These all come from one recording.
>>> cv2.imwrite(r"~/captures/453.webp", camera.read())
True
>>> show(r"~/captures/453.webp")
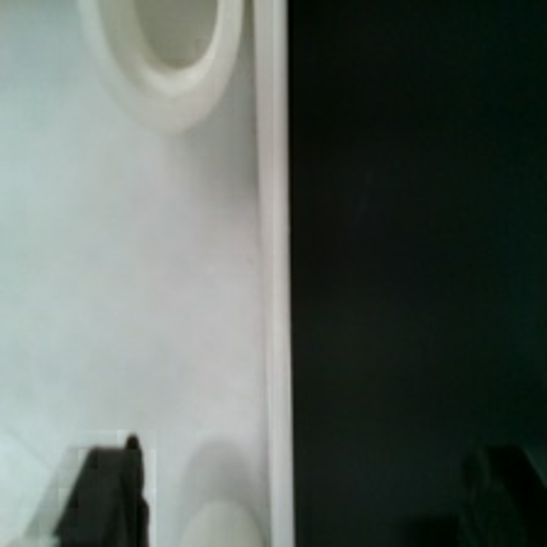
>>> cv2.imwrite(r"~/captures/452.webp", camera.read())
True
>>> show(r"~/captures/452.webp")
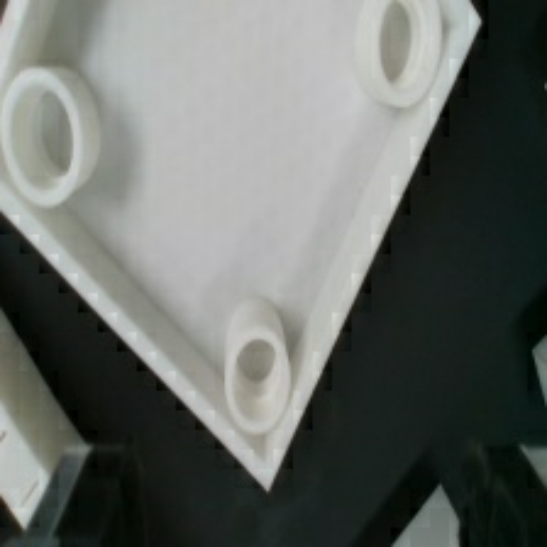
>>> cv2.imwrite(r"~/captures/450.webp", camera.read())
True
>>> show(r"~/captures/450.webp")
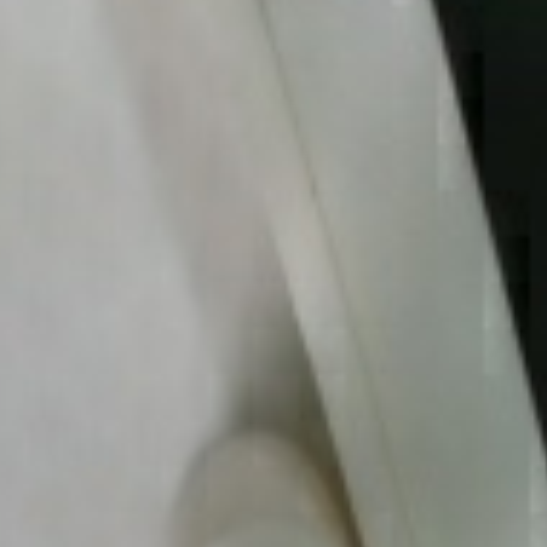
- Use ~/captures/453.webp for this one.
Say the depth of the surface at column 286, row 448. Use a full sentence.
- The surface at column 286, row 448 lies at roughly 14.1cm from the camera.
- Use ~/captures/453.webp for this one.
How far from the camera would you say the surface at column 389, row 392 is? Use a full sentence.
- The surface at column 389, row 392 appears at a camera distance of 14.2cm.
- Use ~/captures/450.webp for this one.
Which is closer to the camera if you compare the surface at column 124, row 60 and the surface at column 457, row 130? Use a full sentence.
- Out of the surface at column 124, row 60 and the surface at column 457, row 130, closest to the camera is the surface at column 457, row 130.
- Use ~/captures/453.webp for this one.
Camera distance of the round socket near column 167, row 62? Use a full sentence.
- The round socket near column 167, row 62 sits 10.4cm from the camera.
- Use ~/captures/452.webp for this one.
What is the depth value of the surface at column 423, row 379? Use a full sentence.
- From where the picture was taken, the surface at column 423, row 379 is about 23.4cm away.
